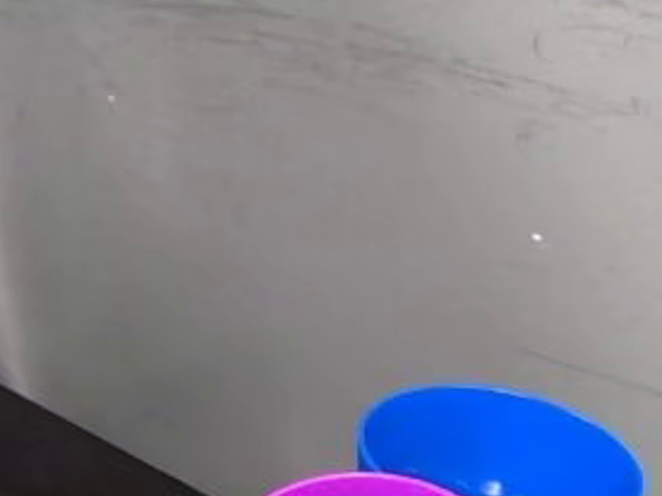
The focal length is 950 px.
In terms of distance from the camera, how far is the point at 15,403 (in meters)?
0.526

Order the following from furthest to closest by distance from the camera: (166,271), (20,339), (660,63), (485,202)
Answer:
(20,339), (166,271), (485,202), (660,63)

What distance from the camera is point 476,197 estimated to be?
65.8cm

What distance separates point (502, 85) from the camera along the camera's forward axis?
2.024 ft

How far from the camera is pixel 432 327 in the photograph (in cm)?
72.2

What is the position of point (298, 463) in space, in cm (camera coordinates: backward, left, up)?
(-87.7, 3.1, -20.3)

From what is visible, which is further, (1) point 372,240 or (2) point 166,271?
(2) point 166,271

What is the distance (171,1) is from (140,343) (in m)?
0.358

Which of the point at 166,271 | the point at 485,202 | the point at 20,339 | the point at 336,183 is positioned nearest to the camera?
the point at 485,202

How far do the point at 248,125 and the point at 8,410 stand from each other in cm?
32.3

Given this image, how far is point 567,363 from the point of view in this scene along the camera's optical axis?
2.180 feet

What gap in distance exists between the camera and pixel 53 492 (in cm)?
45.9

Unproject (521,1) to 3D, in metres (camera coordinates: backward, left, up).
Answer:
(-0.589, -0.116, 0.151)

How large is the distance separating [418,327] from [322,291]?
91 millimetres

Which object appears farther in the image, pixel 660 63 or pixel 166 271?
pixel 166 271

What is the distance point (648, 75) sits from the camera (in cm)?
56.1

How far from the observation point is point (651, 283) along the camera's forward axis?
606 millimetres

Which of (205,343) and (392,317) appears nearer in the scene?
(392,317)

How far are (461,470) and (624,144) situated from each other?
13.20 inches

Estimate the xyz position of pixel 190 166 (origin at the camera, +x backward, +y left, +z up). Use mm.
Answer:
(-809, 120, 69)

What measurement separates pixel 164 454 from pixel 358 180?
0.448 metres

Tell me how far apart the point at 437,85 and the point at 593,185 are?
0.405 ft

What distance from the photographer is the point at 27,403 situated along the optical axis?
52.5cm
